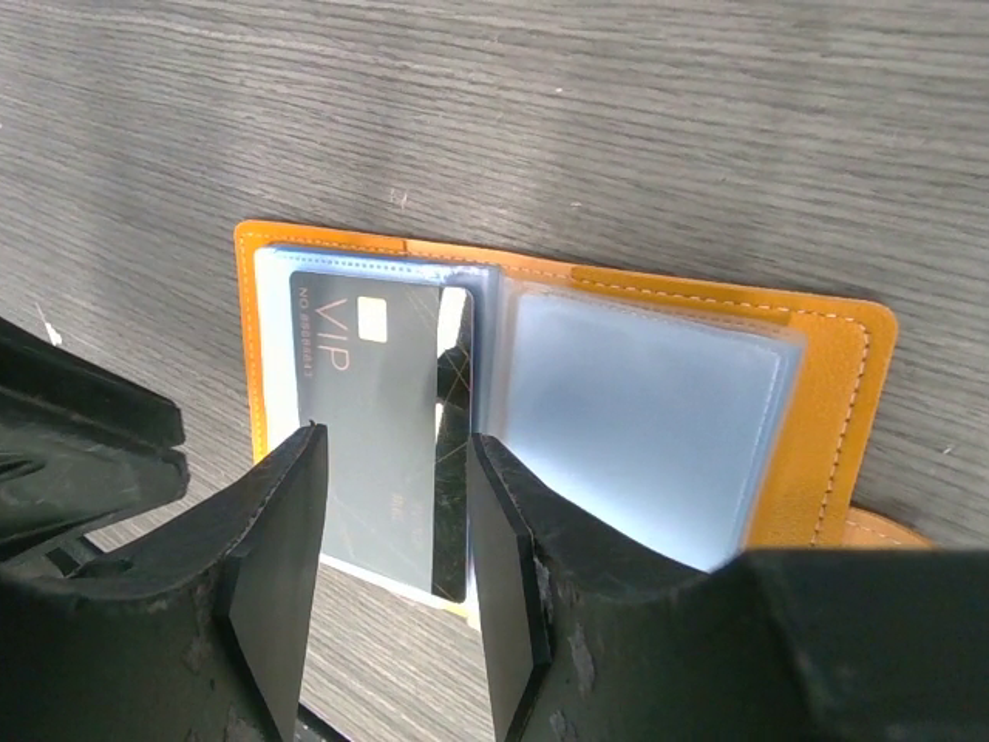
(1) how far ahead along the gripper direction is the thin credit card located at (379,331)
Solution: About 0.03 metres.
